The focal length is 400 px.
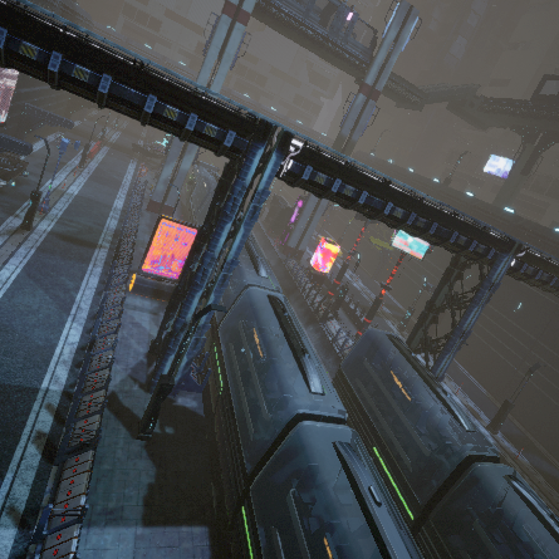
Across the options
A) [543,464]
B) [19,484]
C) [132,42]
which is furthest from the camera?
[132,42]

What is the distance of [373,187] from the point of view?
619 inches

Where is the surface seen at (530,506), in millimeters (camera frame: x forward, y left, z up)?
(12678, -7872, -6983)

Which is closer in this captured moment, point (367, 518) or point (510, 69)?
point (367, 518)

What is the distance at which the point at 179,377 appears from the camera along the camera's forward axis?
1778 cm

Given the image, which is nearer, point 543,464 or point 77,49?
point 77,49

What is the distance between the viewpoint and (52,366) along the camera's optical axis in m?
17.1

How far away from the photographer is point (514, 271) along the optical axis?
20315mm

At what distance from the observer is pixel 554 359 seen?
28374mm

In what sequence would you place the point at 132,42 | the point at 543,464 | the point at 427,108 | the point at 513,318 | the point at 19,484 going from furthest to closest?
1. the point at 427,108
2. the point at 132,42
3. the point at 513,318
4. the point at 543,464
5. the point at 19,484

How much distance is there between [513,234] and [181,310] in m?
31.0

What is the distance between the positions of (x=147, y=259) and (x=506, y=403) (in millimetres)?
25982

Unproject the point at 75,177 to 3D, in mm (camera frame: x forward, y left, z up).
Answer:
(37525, 18220, 9483)

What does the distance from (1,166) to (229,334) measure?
21.0 meters

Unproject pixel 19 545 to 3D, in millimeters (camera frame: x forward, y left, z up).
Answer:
(11574, 6393, -6530)

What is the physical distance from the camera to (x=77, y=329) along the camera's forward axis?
1952 cm

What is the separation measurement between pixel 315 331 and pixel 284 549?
1931 cm

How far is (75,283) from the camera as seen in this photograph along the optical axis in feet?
74.6

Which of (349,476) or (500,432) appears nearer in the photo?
(349,476)

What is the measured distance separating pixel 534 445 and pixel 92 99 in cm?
3291

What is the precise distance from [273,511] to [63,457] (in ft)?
21.6

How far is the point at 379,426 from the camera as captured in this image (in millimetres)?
19172

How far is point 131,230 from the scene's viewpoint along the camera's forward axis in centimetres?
3040
